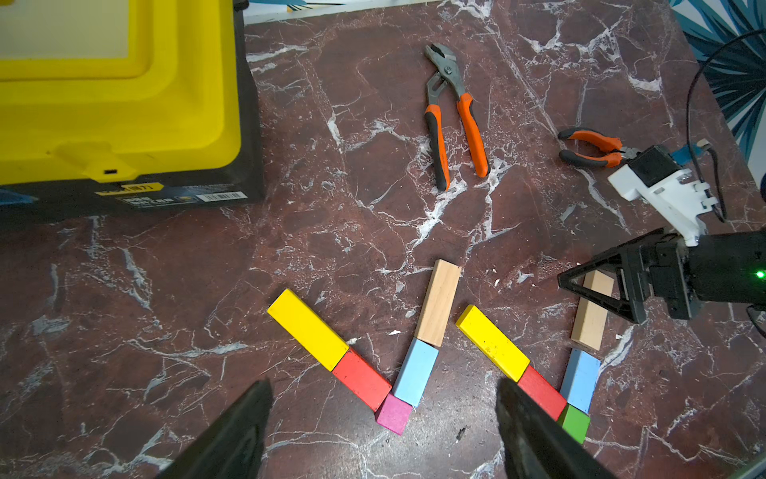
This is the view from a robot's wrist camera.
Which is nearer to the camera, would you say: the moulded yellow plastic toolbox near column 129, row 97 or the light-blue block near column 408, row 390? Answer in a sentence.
Measured from the camera, the closer of the moulded yellow plastic toolbox near column 129, row 97 and the light-blue block near column 408, row 390 is the moulded yellow plastic toolbox.

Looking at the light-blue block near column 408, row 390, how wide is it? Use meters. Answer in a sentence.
The light-blue block near column 408, row 390 measures 0.033 meters across.

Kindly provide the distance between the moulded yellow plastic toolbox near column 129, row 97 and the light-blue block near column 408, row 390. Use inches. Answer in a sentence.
The Euclidean distance from the moulded yellow plastic toolbox near column 129, row 97 to the light-blue block near column 408, row 390 measures 12.2 inches.

